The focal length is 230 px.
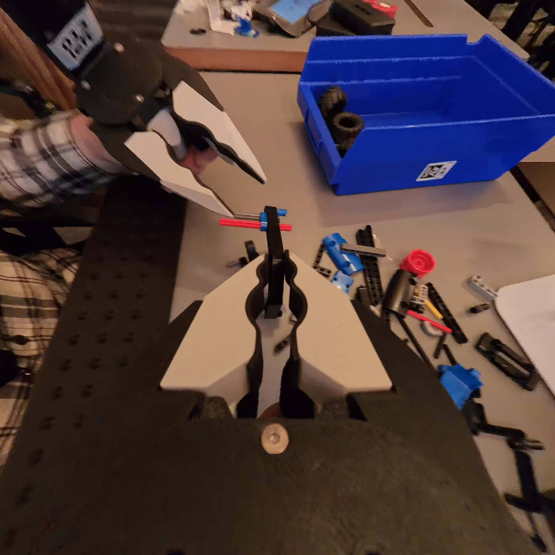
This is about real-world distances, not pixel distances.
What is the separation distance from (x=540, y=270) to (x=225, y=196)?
0.415 meters

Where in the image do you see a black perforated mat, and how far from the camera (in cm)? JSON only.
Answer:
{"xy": [120, 300], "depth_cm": 22.8}

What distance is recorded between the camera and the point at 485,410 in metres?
0.217

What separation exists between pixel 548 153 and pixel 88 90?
652 mm

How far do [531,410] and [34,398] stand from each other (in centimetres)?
43.7

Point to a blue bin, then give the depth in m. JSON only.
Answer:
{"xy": [420, 150], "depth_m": 0.271}

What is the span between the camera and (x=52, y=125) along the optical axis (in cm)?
23.9

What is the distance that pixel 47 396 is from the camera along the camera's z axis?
0.618ft

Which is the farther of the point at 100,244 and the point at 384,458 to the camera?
the point at 100,244

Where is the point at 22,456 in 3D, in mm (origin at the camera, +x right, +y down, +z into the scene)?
(-187, 131, 171)

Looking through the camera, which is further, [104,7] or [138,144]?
[104,7]

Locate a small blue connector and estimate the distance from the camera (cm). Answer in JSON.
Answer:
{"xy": [263, 220], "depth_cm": 15.4}

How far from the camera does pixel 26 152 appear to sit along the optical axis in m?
0.252

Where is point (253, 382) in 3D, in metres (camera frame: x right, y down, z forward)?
(-0.008, 0.034, 0.076)

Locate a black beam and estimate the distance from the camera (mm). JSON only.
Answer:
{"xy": [274, 240], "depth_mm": 145}

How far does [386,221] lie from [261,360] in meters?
0.301

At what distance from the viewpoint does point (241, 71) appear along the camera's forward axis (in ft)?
1.597

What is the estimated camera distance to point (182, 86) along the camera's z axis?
191 mm

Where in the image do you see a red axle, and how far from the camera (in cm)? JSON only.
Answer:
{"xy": [240, 223], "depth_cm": 15.1}

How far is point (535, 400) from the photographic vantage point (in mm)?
224

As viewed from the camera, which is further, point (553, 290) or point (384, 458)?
point (553, 290)

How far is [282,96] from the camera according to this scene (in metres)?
0.442
